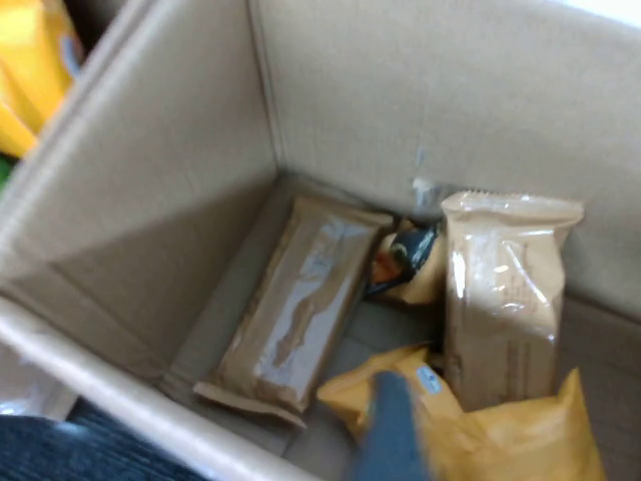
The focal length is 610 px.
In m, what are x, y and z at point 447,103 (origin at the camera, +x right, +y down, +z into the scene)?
(0.057, -0.067, 0.271)

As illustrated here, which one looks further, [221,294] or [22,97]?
[221,294]

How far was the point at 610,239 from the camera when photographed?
0.306 meters

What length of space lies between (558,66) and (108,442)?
291 mm

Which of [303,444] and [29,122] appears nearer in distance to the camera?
[29,122]

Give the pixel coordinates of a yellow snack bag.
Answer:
(501,441)

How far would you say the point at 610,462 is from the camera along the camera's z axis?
1.080ft

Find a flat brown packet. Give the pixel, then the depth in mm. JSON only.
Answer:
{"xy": [301, 312], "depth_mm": 350}

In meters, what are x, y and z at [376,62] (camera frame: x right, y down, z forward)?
(0.025, -0.084, 0.267)

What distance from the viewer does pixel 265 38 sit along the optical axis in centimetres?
28.0

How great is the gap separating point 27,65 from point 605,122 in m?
0.243

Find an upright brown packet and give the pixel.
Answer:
(506, 291)

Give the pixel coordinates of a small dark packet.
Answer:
(406,256)

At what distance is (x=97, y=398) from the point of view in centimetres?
17.3

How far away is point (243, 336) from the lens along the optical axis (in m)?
0.347

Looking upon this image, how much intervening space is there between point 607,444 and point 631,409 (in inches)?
0.99

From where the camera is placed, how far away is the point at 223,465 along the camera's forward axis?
0.529 ft

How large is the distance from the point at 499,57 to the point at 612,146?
0.062 meters

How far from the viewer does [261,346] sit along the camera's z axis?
1.126 feet

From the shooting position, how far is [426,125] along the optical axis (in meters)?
0.290

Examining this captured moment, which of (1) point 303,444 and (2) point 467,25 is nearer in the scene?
(2) point 467,25
